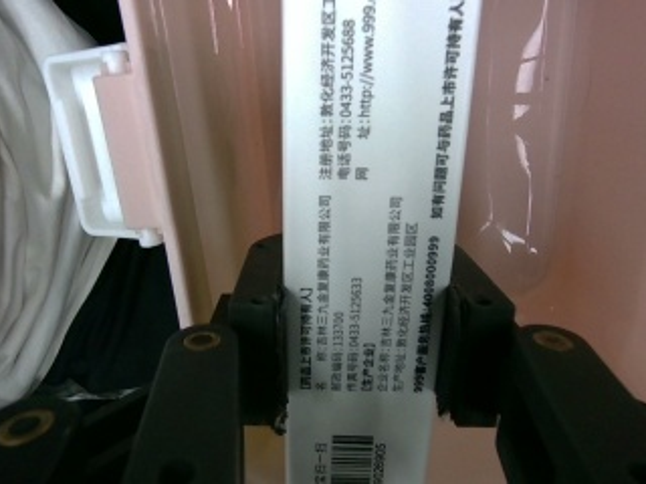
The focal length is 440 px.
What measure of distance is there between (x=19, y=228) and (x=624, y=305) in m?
0.29

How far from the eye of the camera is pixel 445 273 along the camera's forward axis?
8.0 centimetres

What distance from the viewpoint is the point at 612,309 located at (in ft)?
0.59

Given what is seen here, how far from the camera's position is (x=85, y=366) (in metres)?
0.33

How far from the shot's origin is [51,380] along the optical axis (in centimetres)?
32.8

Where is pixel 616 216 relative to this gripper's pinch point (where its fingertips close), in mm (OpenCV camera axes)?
(113, -19, 68)

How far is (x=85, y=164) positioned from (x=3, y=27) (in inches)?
7.11

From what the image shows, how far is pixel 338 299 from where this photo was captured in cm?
8.2

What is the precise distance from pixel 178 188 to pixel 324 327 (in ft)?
0.15

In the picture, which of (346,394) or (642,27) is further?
(642,27)

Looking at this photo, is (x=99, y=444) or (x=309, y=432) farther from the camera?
(x=309, y=432)

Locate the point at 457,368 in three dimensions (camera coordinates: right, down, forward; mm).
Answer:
(23, 22, 76)

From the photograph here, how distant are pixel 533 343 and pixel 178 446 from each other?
54mm

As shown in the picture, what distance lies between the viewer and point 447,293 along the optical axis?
0.263 ft

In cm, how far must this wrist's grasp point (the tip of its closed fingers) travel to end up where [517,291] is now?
15.9

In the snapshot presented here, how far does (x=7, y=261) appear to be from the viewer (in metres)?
0.23

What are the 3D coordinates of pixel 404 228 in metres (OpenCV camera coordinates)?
(0.014, -0.002, 0.078)

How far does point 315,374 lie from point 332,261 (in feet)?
0.08

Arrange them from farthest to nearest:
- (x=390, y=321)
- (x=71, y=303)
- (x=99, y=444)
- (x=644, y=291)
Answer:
1. (x=71, y=303)
2. (x=644, y=291)
3. (x=390, y=321)
4. (x=99, y=444)

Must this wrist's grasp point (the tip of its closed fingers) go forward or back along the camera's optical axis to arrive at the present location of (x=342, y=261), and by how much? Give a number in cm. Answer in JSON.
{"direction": "back", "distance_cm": 3.3}

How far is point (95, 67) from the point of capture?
0.334 ft

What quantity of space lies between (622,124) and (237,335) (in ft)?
0.59

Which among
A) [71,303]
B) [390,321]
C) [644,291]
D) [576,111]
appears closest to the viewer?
[390,321]

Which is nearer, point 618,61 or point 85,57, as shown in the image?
point 85,57

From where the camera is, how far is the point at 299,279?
81 millimetres

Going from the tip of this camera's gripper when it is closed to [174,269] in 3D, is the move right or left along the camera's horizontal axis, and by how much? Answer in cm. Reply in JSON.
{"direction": "left", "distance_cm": 4.0}

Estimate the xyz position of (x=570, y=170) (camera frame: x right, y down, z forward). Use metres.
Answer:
(0.118, -0.034, 0.212)
